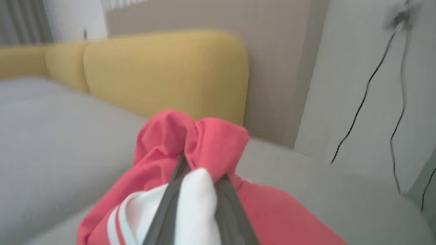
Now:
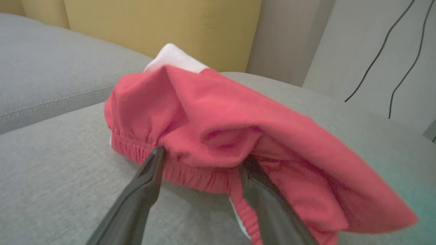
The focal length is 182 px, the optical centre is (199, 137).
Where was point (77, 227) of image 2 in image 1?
out of view
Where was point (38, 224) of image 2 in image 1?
out of view
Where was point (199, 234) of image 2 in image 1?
out of view
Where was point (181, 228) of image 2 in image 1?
out of view
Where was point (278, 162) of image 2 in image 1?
out of view
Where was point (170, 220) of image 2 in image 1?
out of view
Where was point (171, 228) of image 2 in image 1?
out of view
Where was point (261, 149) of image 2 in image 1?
out of view
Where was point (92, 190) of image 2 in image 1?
out of view
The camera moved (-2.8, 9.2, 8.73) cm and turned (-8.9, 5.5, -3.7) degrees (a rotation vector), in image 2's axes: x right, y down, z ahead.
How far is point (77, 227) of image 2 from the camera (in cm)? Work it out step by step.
In image 1: out of view, so can't triangulate
Estimated depth ~ 10.8 cm
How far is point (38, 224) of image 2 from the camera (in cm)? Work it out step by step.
In image 1: out of view, so can't triangulate
Estimated depth ~ 10.7 cm
